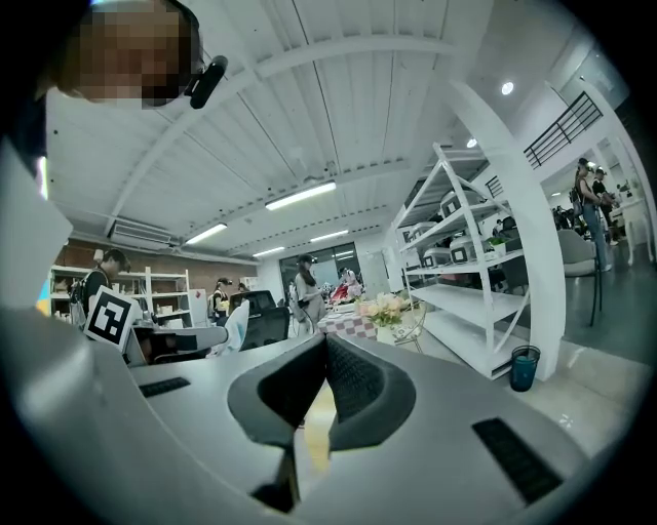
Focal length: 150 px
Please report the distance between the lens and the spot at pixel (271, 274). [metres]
about 4.896 m
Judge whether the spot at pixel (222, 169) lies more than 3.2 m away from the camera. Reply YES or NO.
NO
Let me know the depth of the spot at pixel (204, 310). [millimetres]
about 3287 mm
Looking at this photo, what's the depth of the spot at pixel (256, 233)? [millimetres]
about 4247 mm
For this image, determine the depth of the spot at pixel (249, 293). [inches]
about 38.6 in
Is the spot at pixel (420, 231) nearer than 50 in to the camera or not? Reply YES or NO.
NO
